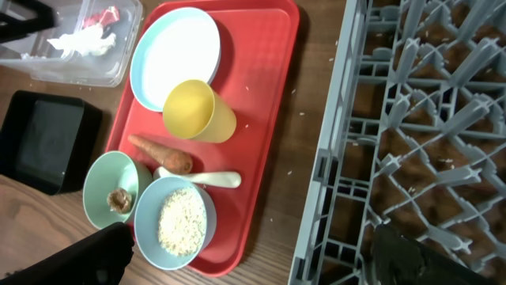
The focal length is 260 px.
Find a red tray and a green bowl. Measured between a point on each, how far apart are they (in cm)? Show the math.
Red tray: at (257, 23), depth ~ 39.5 cm
Green bowl: at (115, 172), depth ~ 43.6 cm
Gap across the image ~ 33.8 cm
Depth gap = 43.6 - 39.5 = 4.1 cm
Distance = sqrt(gap across the image**2 + depth gap**2) = sqrt(33.8**2 + 4.1**2) = 34.0 cm
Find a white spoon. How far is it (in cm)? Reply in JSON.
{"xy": [222, 179], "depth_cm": 35.7}
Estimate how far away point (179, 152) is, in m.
0.373
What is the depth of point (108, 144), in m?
0.456
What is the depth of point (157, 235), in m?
0.371
